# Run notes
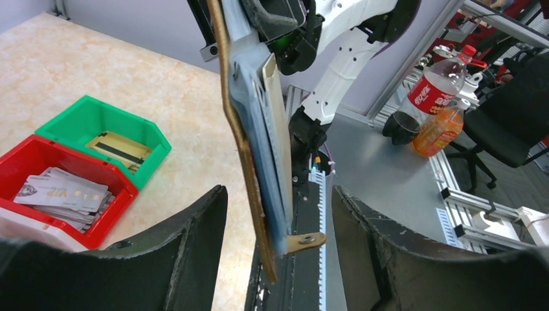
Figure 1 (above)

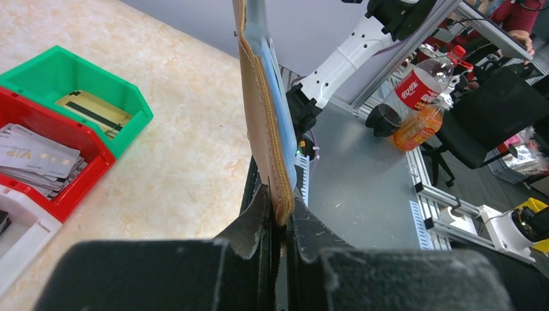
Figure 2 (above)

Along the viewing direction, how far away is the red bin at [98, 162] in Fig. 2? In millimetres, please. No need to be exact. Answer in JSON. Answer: {"result_mm": 421}
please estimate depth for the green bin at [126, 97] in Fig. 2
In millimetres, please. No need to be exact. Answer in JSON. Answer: {"result_mm": 503}
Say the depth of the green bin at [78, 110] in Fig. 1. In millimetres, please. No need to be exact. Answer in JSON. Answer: {"result_mm": 512}
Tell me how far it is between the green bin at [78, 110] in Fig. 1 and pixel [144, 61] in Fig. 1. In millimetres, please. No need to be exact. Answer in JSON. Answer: {"result_mm": 316}
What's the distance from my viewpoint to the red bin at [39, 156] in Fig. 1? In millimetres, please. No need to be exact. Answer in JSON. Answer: {"result_mm": 458}
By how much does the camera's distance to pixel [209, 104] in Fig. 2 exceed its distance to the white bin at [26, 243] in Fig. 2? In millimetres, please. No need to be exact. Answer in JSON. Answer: {"result_mm": 333}
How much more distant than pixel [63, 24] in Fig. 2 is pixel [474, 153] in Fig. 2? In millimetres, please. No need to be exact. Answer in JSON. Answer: {"result_mm": 1681}
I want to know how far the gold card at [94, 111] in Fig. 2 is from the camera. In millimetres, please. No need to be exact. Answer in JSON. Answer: {"result_mm": 495}
